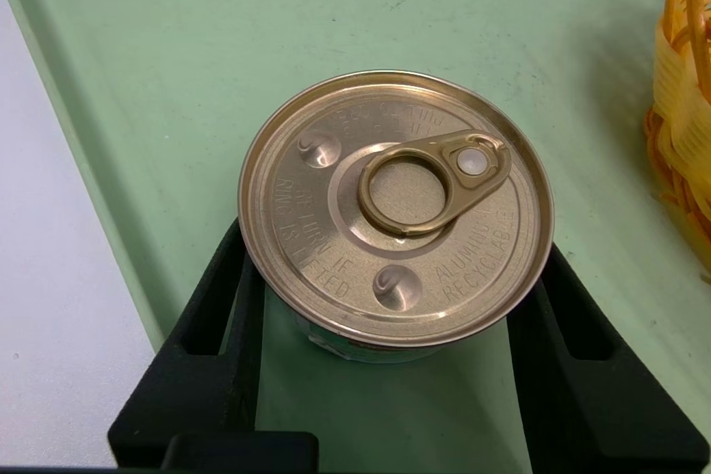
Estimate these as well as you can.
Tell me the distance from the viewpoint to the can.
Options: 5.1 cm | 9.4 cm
9.4 cm
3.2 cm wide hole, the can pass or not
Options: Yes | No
No
